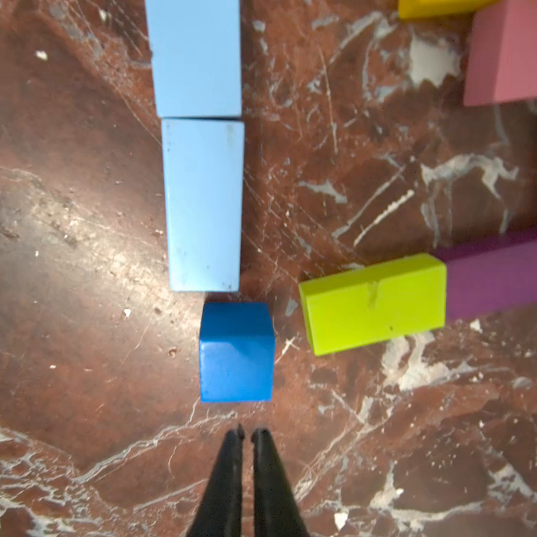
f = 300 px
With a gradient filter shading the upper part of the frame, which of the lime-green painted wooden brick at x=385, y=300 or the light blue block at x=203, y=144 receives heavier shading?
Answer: The light blue block
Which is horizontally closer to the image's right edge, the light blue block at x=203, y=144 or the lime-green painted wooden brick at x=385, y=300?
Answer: The lime-green painted wooden brick
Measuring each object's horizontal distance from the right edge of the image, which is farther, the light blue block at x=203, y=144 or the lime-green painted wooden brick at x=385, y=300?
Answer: The light blue block
